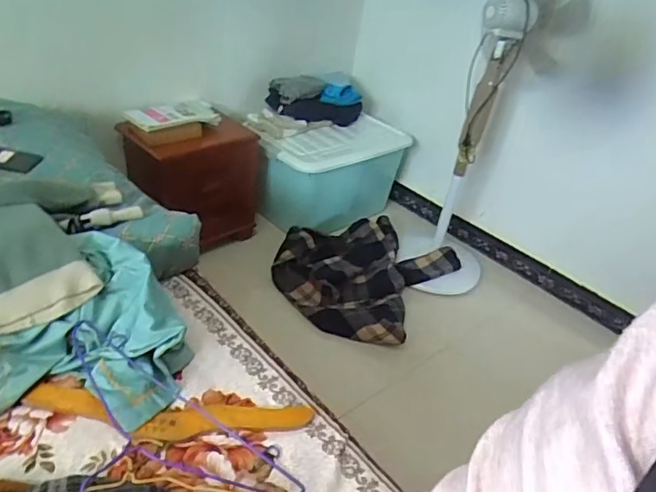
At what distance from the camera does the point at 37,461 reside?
728 mm

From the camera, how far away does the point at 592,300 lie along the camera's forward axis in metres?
1.911

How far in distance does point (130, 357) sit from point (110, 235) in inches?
10.59

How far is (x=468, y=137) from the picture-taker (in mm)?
1932

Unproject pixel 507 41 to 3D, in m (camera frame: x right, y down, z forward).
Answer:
(0.624, -0.710, 1.816)

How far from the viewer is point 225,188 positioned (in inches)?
73.04

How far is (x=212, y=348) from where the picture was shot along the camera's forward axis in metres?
0.930

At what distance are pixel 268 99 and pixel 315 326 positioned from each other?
1.010 metres

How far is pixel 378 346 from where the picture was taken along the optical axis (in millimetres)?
1725

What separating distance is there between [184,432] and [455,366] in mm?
1178

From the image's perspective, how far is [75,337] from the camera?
84.8cm

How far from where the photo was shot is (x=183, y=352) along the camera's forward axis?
87.9 cm

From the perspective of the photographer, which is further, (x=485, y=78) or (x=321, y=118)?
(x=321, y=118)

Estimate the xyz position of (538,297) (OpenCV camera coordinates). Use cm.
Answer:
(81.5, 20.3, 201.5)

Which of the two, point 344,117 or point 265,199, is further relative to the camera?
point 344,117

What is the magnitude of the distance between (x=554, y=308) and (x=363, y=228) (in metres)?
0.792

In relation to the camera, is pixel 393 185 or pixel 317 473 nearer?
pixel 317 473

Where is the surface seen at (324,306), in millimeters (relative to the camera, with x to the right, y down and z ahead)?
(-13, 213, 1789)

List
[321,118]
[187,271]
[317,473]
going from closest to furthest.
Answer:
[317,473], [187,271], [321,118]

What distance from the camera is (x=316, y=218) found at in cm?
215.8

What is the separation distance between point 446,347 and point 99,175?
1238 mm

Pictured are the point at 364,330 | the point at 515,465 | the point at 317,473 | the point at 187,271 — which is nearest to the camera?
the point at 515,465

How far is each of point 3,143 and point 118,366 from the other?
0.752 meters
